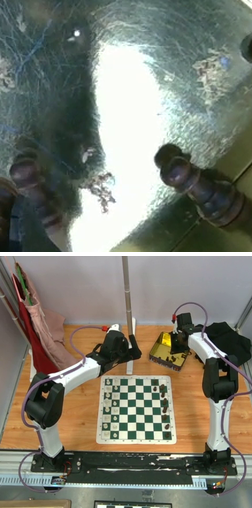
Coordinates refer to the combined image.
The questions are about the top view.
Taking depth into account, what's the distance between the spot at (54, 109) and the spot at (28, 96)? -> 0.4 inches.
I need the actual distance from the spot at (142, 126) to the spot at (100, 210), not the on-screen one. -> 1.4 inches.
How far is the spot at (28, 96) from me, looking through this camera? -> 6.8 inches.
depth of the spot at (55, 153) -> 7.1 inches.
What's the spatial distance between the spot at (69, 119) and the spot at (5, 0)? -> 1.8 inches.
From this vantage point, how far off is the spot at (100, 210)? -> 7.4 inches.
